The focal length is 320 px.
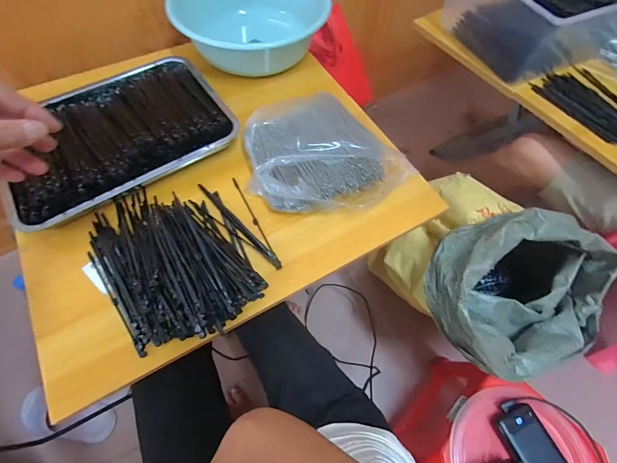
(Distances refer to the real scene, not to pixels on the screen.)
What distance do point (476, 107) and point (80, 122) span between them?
3.963 feet

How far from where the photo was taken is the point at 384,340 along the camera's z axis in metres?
0.936

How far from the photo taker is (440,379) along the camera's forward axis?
2.703ft

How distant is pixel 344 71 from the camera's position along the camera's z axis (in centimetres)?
97.5

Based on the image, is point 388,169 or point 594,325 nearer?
point 388,169

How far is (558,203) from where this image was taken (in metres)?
0.691

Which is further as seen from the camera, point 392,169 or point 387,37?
point 387,37

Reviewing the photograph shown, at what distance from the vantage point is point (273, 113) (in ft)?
1.763

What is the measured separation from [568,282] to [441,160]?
1.996 feet

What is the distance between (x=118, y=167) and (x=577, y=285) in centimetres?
86.2

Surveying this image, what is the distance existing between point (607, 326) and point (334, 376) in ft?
2.626

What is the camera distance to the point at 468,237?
569 millimetres

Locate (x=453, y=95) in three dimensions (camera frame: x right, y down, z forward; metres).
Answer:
(0.544, -0.512, 1.199)

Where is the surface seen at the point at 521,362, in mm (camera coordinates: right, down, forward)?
(356, 218, 531)

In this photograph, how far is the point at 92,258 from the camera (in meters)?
0.451

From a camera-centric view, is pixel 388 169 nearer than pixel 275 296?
No

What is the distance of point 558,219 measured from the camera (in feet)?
1.746

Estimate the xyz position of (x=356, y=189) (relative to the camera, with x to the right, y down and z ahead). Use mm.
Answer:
(75, -67, 501)

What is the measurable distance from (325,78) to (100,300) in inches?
21.73

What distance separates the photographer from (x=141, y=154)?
0.474m

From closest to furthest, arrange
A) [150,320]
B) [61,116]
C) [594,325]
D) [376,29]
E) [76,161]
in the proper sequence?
[150,320], [76,161], [61,116], [594,325], [376,29]

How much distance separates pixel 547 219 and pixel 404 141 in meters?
0.910

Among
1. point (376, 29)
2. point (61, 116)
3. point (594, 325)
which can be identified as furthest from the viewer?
point (376, 29)
